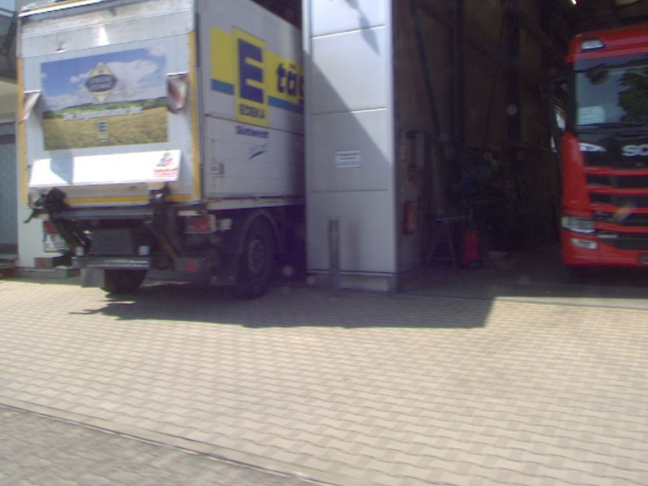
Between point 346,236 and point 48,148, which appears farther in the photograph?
point 346,236

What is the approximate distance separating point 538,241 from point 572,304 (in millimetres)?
10524

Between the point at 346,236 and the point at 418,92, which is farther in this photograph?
the point at 418,92

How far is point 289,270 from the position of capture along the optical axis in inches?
451

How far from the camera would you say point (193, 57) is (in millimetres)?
6780

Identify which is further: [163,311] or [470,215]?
[470,215]

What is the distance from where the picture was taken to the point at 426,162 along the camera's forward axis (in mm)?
11310

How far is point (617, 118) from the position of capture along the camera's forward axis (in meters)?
9.90

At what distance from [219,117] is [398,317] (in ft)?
9.45

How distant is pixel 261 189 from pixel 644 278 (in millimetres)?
6047

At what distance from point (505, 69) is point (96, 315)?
1364 cm

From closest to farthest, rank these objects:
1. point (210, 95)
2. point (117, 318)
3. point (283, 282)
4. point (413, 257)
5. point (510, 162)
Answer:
point (210, 95) < point (117, 318) < point (283, 282) < point (413, 257) < point (510, 162)

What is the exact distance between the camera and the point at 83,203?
7425 millimetres

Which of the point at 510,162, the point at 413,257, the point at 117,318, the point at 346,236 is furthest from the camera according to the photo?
the point at 510,162

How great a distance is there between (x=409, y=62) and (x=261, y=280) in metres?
5.18

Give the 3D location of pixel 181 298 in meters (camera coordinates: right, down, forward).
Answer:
(-1.92, 0.72, 8.70)

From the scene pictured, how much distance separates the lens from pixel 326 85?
28.4ft

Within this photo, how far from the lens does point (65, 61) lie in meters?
7.39

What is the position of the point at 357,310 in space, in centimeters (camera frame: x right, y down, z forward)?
(36, 73, 754)

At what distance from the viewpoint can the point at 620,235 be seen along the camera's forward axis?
8.70m

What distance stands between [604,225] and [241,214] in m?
4.71

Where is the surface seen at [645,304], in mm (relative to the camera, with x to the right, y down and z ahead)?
(3545, 647, 7667)

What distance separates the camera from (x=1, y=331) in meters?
6.74
